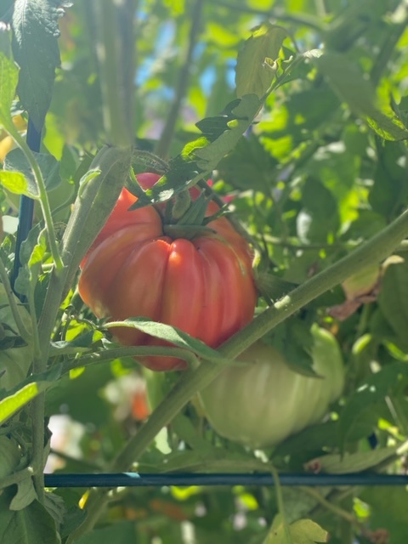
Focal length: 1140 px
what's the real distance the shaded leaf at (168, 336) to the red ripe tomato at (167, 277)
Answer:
105 mm
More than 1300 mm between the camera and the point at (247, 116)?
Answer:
no
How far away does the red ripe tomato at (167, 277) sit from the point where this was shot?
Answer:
626 mm
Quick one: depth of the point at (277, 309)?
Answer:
606 mm
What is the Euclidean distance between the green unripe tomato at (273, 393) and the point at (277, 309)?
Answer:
139 mm
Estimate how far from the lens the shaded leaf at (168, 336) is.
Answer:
524 mm
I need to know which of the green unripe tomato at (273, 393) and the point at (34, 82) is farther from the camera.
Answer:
the green unripe tomato at (273, 393)
